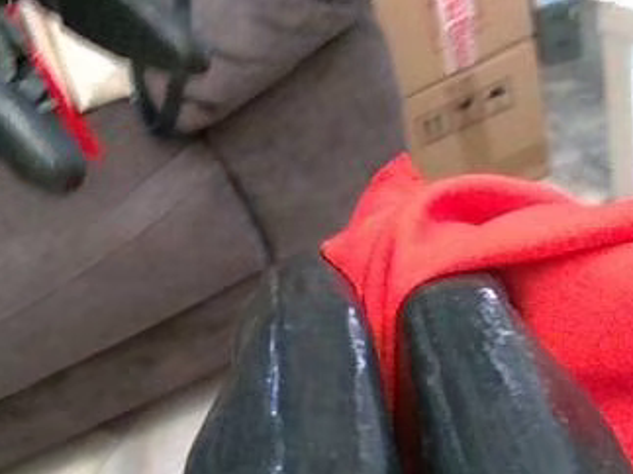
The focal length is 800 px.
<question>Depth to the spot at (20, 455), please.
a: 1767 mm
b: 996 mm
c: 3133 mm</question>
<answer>b</answer>
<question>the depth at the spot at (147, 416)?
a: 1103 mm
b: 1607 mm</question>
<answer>a</answer>
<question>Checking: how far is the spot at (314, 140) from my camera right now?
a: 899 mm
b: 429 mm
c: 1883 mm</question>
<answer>a</answer>
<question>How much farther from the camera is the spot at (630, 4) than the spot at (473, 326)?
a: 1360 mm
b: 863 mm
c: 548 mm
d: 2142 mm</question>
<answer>b</answer>
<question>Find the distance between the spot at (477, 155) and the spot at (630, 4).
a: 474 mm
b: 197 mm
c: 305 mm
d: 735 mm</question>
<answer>c</answer>
